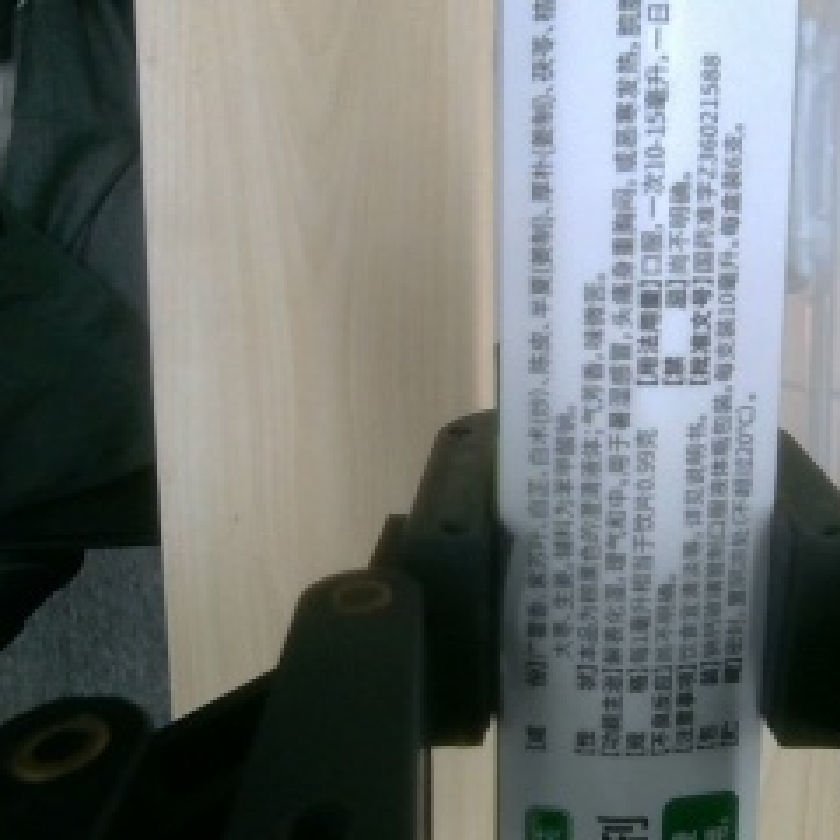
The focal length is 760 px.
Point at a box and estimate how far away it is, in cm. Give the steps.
Location: (645, 264)
Opposite edges: (502, 418), (775, 421)
Size in the image = sqrt((775 - 502)^2 + (421 - 418)^2) = 273 px
Physical size ≈ 2.9 cm
Depth = focal length * physical size / size in the image = 760 * 2.9 / 273 = 8.1 cm
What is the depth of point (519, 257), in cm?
7.5
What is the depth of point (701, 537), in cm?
8.0
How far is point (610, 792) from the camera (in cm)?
8.4
